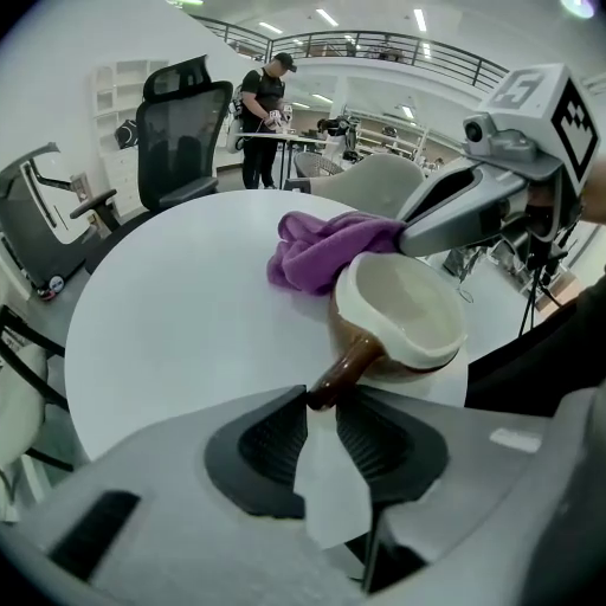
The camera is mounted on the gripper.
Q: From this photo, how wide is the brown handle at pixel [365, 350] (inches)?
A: Maybe 0.6 in.
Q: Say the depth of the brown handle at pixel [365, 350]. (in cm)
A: About 9.7 cm.
